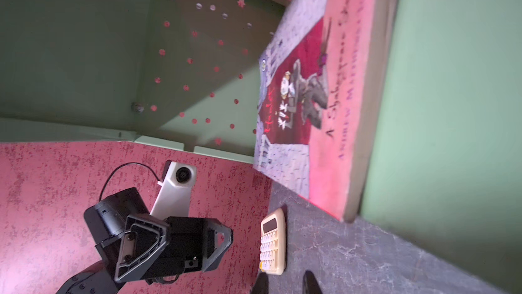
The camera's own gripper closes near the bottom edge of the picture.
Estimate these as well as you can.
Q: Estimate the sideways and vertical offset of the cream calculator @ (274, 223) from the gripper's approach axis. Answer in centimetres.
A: left: 2.2, down: 24.2
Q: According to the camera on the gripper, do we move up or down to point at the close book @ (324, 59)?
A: up
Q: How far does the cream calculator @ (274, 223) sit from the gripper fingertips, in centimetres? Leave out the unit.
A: 40.2
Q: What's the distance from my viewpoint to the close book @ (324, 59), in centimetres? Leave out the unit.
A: 11.6
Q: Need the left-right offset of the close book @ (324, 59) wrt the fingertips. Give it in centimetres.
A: right: 2.2
